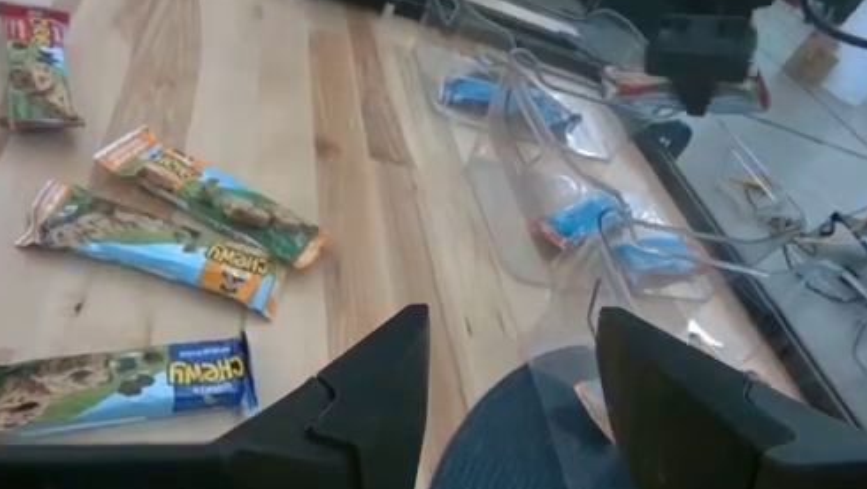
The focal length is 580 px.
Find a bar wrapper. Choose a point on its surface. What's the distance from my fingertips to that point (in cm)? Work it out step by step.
Where the fingertips would meet: pixel (517, 328), depth ~ 10.9 cm
Bar wrapper: pixel (195, 186), depth ~ 34.0 cm
Forward = object depth - fingertip depth = 34.0 - 10.9 = 23.1 cm
Right of the fingertips ~ -16.9 cm
Down from the fingertips ~ -4.4 cm
Total distance = sqrt(forward**2 + right**2 + down**2) = sqrt(23.1**2 + (-16.9)**2 + (-4.4)**2) = 29.0 cm
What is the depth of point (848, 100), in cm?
444.6
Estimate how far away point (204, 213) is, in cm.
33.7
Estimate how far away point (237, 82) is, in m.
0.458
